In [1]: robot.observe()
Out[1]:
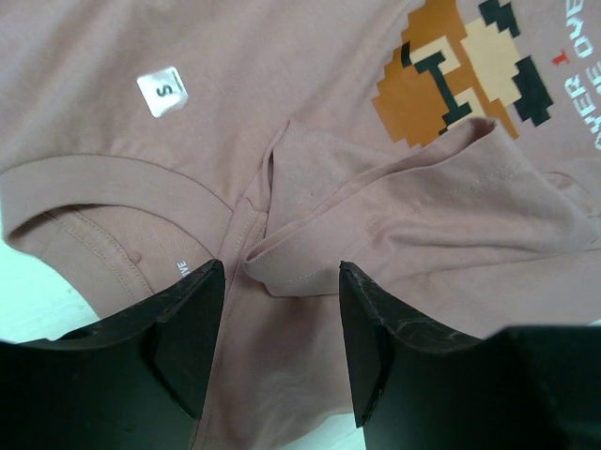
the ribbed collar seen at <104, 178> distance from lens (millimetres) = 170
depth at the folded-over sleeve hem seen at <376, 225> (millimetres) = 193
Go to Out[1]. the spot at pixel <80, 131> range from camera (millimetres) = 167
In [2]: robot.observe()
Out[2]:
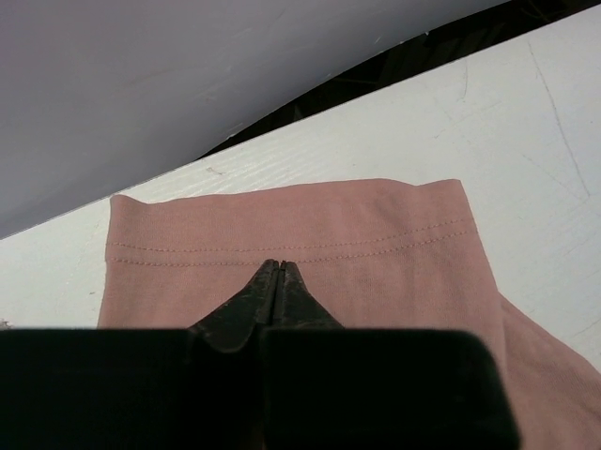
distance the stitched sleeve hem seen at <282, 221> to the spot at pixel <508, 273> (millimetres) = 103
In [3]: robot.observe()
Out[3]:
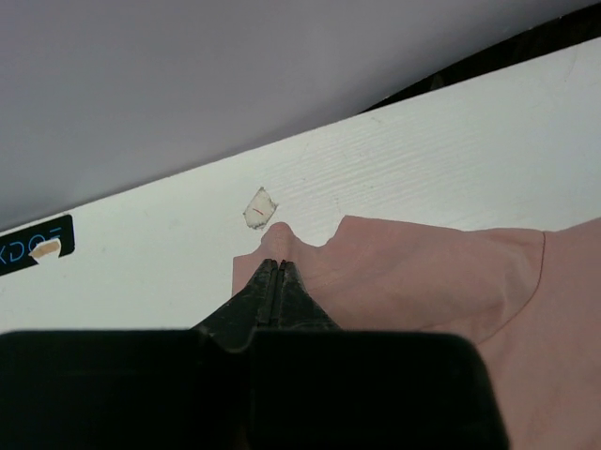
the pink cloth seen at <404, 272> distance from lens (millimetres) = 238
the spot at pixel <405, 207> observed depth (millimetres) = 259
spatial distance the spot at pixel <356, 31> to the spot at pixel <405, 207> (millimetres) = 122
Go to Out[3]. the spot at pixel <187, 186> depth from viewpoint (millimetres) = 292
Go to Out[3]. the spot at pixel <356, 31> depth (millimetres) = 238
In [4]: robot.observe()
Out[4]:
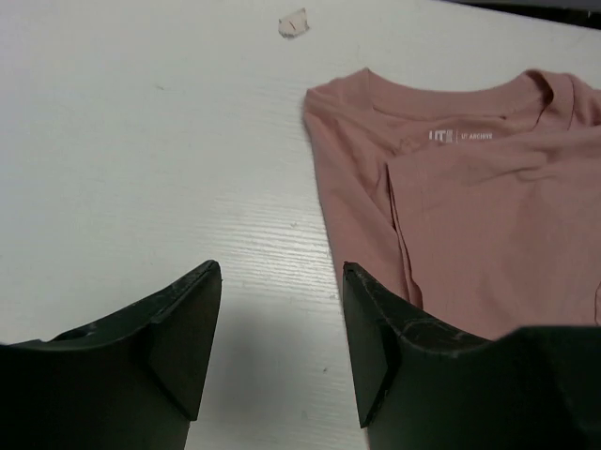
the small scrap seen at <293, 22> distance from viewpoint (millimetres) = 311
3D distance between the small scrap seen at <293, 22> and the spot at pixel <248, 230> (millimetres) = 183
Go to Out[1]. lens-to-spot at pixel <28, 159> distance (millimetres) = 159
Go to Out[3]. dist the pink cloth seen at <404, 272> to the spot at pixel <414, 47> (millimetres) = 167
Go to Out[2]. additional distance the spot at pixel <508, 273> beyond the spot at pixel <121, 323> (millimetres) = 22
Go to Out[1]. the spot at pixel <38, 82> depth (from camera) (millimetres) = 165
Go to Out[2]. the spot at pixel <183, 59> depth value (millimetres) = 149
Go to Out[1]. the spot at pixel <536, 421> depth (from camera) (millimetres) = 33
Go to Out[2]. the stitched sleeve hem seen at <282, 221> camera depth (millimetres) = 161
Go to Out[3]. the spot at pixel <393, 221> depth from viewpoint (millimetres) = 256
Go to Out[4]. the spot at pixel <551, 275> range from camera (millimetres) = 266
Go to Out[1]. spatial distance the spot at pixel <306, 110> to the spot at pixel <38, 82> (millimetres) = 126
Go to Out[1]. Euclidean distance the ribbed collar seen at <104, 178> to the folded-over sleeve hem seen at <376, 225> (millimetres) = 134
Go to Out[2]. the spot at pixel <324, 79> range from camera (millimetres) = 214
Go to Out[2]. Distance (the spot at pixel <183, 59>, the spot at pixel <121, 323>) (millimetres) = 107
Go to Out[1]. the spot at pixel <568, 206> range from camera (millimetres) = 188
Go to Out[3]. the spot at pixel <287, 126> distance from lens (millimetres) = 291
